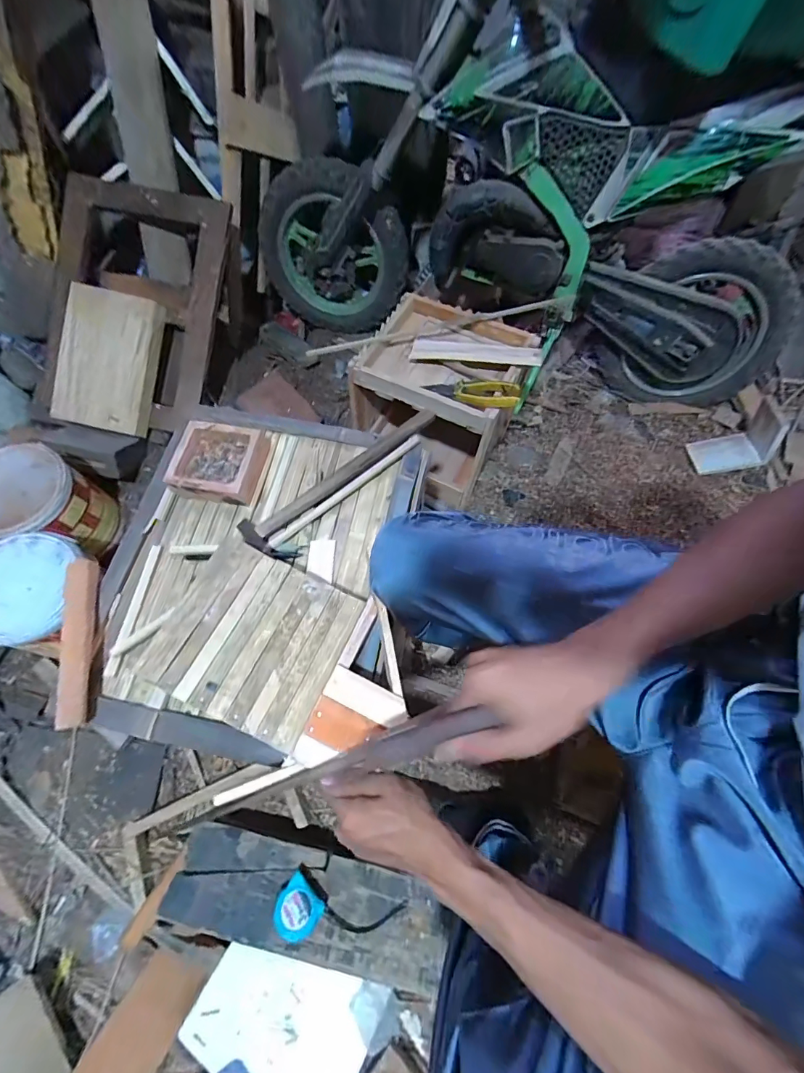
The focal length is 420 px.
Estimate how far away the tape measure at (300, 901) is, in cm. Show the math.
Edges: (317, 882), (279, 937)
Real span ~ 8.8 cm
Span in the image = sqrt((317 - 279)**2 + (937 - 882)**2) = 67 px
Depth = focal length * real span / span in the image = 420 * 8.8 / 67 = 55.2 cm
